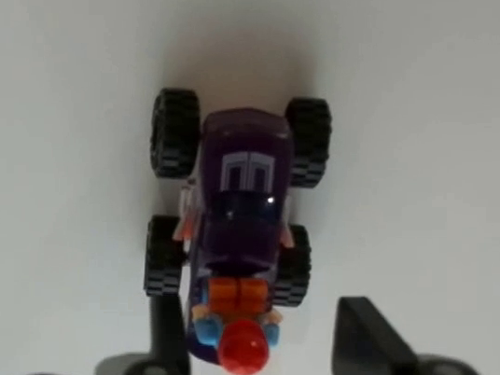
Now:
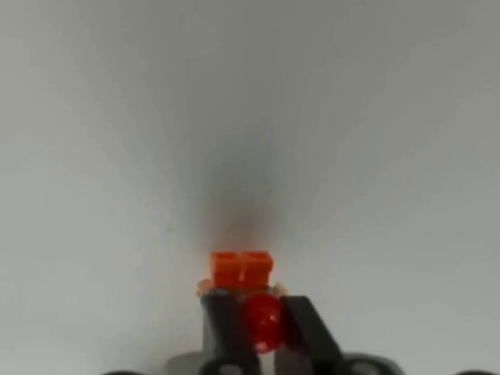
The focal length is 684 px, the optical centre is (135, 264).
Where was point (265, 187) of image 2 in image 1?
out of view
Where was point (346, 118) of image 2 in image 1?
out of view
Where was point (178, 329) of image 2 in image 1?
out of view
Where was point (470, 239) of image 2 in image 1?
out of view
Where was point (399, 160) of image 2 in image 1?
out of view
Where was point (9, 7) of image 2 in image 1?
out of view
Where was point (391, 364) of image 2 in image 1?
on the gripper
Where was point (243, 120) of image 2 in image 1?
out of view
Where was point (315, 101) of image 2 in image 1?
out of view
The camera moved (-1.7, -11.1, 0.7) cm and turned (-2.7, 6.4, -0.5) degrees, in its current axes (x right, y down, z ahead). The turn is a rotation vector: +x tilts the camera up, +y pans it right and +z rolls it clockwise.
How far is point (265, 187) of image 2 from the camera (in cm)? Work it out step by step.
Match in image 1: out of view, so can't triangulate
Estimated depth ≈ 18.2 cm
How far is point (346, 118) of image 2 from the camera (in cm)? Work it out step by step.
Match in image 1: out of view, so can't triangulate
Estimated depth ≈ 17.5 cm
